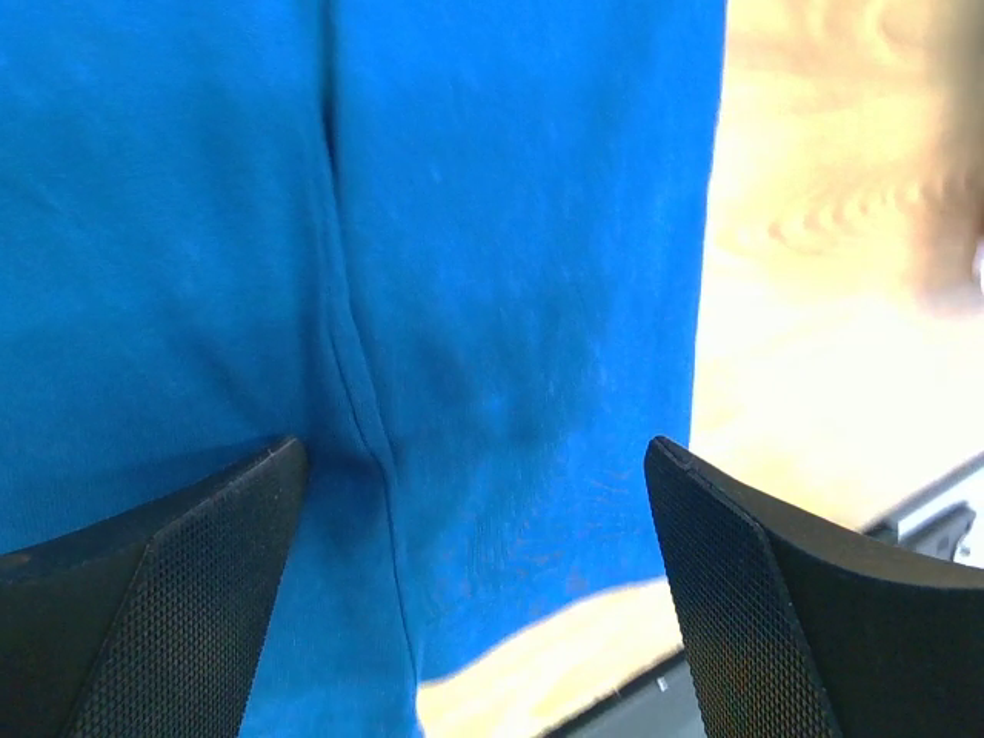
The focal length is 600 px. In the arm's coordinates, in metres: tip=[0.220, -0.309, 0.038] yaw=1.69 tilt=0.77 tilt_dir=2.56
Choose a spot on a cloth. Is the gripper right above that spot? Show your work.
Cloth: at (508, 231)
Where the gripper would land: (433, 425)
Gap right in the picture ≈ 0.024 m
Gap up in the picture ≈ 0.050 m
Picture right, in the arm's axes = (cos(yaw), sin(yaw)) = (cos(1.69), sin(1.69)) = (-0.119, 0.993)
Picture up, in the arm's axes = (-sin(yaw), cos(yaw)) = (-0.993, -0.119)
Move = gap right × picture right + gap up × picture up = 0.024 × (-0.119, 0.993) + 0.050 × (-0.993, -0.119) = (-0.053, 0.018) m
Goal = tip + move = (0.220, -0.309) + (-0.053, 0.018) = (0.167, -0.291) m
Length of the move = √((-0.053)² + 0.018²) = 0.056 m
Lined up (within 0.02 m)? 0.056 ≥ 0.02, so no
